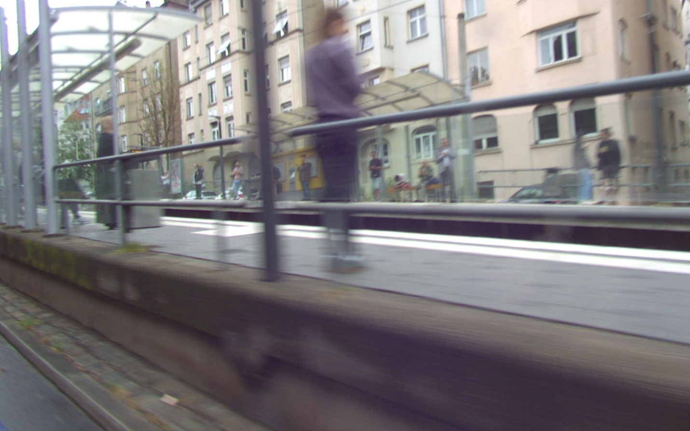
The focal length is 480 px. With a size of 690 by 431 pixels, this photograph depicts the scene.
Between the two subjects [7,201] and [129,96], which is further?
[129,96]

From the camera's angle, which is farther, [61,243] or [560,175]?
[61,243]

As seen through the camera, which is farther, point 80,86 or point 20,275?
point 80,86

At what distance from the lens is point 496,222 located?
35.8ft

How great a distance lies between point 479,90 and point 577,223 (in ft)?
28.9

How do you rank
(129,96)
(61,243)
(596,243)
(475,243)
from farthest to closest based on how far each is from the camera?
(129,96), (596,243), (61,243), (475,243)

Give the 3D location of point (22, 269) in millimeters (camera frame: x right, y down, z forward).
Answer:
(-4381, 706, 6887)

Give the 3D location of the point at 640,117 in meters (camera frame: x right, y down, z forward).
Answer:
(13.48, -4.32, 21.07)

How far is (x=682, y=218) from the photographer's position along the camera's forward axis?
8235 millimetres

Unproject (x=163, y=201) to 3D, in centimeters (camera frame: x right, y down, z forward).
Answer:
(-146, -12, 398)

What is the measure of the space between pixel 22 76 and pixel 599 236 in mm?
10724

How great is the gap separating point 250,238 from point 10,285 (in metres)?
4.77

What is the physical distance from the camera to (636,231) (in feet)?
30.8

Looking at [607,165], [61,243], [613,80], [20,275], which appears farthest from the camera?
[607,165]

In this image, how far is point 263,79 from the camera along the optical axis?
9.65 feet

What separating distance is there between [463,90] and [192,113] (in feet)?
155

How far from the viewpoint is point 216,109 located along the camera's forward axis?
133 feet

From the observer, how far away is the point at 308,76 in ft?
10.3

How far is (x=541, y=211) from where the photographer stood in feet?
6.08

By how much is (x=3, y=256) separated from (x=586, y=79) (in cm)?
819

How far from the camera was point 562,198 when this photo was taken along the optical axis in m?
1.72

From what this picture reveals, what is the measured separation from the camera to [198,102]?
45.2 m

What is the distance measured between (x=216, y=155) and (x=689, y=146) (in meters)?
34.1
